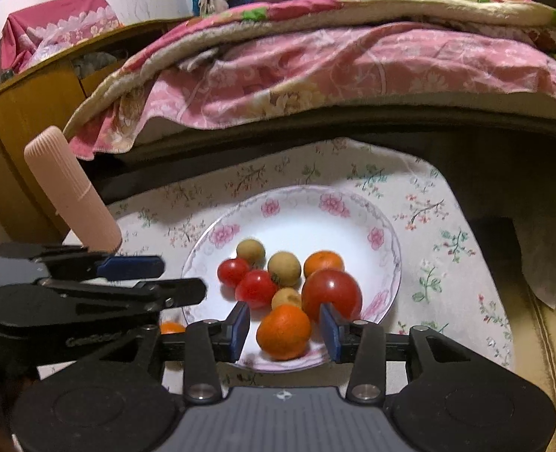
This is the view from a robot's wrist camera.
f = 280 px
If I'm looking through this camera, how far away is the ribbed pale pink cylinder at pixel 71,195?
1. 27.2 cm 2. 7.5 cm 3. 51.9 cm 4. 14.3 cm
1
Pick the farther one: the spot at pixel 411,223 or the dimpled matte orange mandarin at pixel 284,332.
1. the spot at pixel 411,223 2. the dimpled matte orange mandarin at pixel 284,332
1
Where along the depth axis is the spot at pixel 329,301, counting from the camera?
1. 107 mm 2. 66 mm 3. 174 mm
3
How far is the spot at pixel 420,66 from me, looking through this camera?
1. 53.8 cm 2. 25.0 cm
2
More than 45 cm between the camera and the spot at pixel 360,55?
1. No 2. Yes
1
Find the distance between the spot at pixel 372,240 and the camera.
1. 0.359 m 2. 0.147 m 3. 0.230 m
3
